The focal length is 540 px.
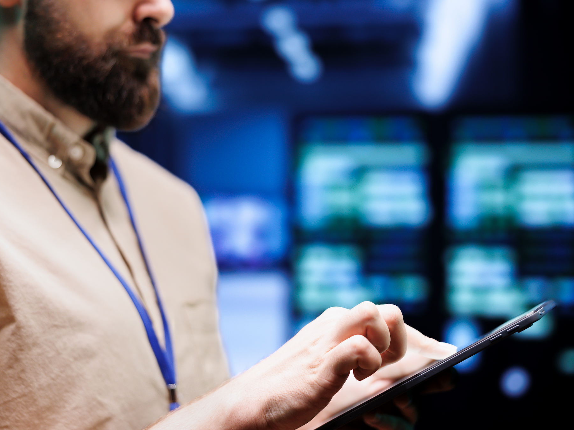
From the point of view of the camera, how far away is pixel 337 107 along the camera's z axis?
3.05m

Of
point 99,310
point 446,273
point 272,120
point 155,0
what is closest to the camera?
point 99,310

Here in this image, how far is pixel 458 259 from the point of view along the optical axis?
230 cm

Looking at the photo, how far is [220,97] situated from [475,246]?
1679mm

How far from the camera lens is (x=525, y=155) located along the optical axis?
2.30 m

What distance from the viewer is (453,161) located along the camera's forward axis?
7.62 feet

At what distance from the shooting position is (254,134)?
3.24 m

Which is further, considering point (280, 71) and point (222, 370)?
point (280, 71)

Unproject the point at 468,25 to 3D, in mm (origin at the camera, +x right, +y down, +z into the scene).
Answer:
(941, -984, 2824)

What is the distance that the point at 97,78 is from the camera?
32.5 inches

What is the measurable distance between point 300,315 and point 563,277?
1.11 metres

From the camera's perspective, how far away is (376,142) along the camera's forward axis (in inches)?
92.3

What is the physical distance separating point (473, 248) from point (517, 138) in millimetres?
502

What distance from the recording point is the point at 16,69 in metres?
0.83

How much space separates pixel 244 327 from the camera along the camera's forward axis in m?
2.83

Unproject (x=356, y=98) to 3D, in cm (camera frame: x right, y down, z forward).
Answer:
(39, -65, 303)

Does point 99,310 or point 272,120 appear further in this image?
point 272,120

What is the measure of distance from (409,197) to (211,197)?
1.07 m

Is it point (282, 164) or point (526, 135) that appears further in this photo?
point (282, 164)

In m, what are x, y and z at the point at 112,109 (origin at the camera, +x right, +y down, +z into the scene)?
(-0.28, -0.17, 0.85)

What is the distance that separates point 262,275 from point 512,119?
1.36 meters

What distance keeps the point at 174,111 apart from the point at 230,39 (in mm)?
539

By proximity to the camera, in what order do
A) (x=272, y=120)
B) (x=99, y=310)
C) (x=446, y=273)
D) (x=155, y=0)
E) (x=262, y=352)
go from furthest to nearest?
1. (x=272, y=120)
2. (x=262, y=352)
3. (x=446, y=273)
4. (x=155, y=0)
5. (x=99, y=310)
